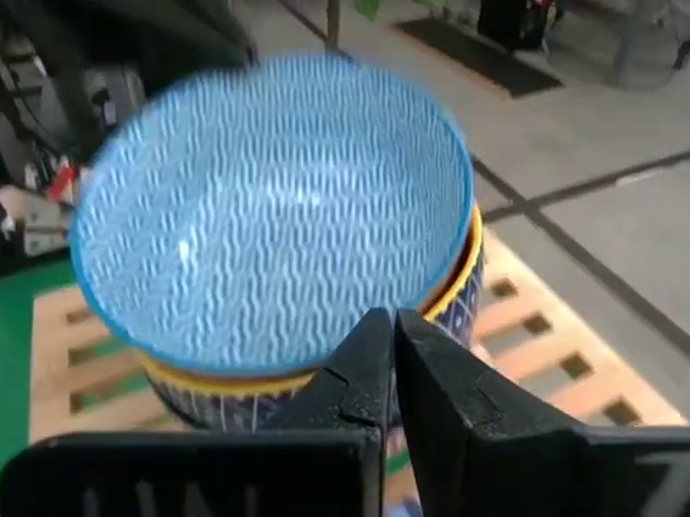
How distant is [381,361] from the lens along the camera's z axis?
0.079 metres

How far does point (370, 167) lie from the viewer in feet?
0.548

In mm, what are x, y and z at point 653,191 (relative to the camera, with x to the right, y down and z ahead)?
(1345, -291, 1989)

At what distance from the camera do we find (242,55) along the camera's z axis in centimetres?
15.7

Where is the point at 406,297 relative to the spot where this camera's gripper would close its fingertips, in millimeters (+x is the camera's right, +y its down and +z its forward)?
(3, -7, 16)

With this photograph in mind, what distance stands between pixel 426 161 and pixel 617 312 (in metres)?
1.632

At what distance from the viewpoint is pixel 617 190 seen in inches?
78.97

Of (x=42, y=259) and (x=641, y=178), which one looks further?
(x=641, y=178)

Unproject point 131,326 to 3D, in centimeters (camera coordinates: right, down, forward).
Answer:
(-5.4, 1.7, 12.0)

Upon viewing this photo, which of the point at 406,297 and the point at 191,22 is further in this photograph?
the point at 191,22

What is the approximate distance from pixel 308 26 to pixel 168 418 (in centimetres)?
395.5

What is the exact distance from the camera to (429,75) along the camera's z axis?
2945 mm

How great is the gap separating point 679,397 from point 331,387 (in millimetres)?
1581

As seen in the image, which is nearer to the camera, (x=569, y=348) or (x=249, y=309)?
(x=249, y=309)

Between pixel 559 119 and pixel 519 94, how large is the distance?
35.5 centimetres

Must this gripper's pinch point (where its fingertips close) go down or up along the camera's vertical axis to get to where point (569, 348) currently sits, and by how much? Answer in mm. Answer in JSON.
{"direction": "down", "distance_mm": 25}

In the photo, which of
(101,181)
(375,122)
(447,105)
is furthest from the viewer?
(447,105)

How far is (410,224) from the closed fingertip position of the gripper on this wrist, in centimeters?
4.6

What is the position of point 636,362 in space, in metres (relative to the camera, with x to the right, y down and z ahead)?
(0.871, 0.312, 1.368)

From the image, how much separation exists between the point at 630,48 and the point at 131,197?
11.707 feet

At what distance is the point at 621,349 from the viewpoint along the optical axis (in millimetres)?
1404

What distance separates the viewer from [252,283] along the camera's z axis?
0.142 m

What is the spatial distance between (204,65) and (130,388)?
0.480 feet

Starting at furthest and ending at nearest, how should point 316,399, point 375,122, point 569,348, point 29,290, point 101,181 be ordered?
1. point 29,290
2. point 569,348
3. point 375,122
4. point 101,181
5. point 316,399

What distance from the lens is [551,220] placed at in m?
1.864

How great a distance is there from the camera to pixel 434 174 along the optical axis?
5.74 inches

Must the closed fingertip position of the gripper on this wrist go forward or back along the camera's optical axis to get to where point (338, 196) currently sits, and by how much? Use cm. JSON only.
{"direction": "forward", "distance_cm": 5.6}
